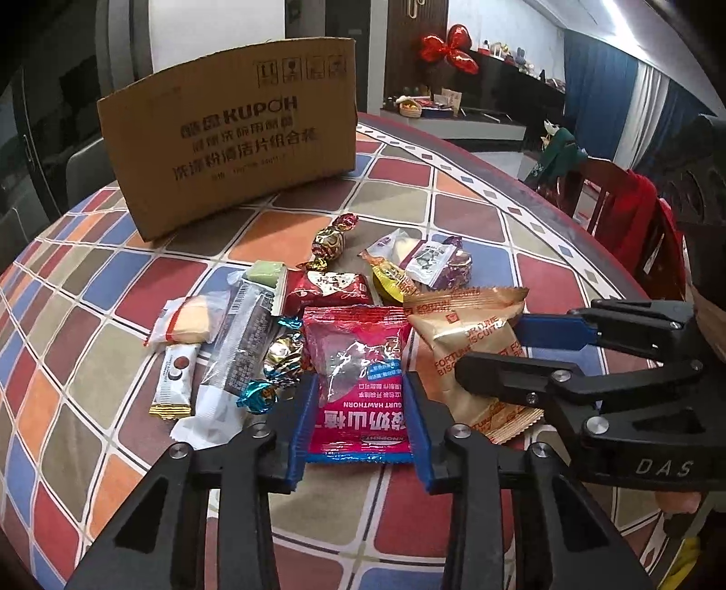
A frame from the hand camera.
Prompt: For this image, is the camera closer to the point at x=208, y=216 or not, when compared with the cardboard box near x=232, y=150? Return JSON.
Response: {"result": false}

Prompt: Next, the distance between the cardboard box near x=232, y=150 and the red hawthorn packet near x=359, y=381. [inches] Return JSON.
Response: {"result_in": 8.4}

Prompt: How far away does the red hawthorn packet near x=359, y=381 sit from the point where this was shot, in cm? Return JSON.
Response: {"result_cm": 11.1}

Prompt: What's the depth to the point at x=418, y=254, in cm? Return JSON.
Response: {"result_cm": 18.0}

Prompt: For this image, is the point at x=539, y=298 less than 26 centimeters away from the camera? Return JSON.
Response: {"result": true}

